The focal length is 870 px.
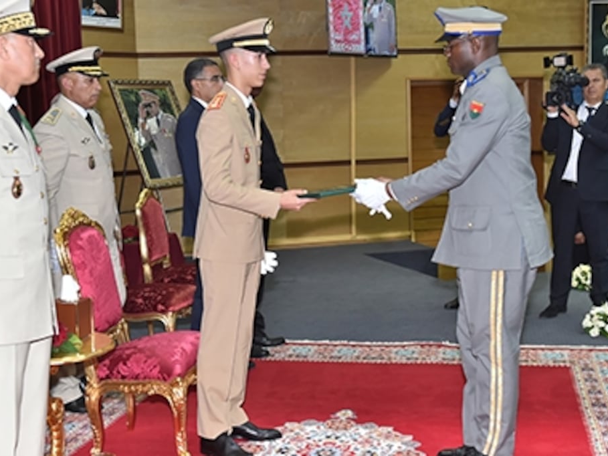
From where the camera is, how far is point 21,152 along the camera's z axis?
2.43 meters

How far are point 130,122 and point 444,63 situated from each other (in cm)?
427

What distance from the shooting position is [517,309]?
315cm

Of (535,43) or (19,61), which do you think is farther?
(535,43)

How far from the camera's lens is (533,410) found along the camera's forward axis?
13.0ft

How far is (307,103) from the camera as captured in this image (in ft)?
30.4

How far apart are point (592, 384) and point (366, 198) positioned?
1817 millimetres

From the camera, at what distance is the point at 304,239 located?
926 cm

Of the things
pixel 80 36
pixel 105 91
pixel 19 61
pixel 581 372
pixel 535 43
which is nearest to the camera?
pixel 19 61

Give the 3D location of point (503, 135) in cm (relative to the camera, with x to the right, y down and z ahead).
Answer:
(71, -33, 311)

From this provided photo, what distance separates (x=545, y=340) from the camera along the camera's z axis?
5295mm

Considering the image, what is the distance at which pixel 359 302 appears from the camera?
660 centimetres

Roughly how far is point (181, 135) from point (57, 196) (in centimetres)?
83

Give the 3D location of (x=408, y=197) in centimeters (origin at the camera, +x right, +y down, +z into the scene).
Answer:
(39, -11, 327)

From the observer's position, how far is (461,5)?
30.7 ft

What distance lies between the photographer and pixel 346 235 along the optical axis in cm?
946

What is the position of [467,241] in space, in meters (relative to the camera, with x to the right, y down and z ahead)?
(0.59, 0.05, 3.15)

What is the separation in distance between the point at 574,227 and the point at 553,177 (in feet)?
1.19

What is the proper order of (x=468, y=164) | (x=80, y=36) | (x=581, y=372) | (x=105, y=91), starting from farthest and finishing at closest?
(x=105, y=91) > (x=80, y=36) > (x=581, y=372) > (x=468, y=164)

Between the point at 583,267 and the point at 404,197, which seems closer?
the point at 404,197

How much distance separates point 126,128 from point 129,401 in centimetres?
307

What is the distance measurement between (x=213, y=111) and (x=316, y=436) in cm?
143

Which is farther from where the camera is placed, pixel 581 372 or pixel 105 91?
pixel 105 91
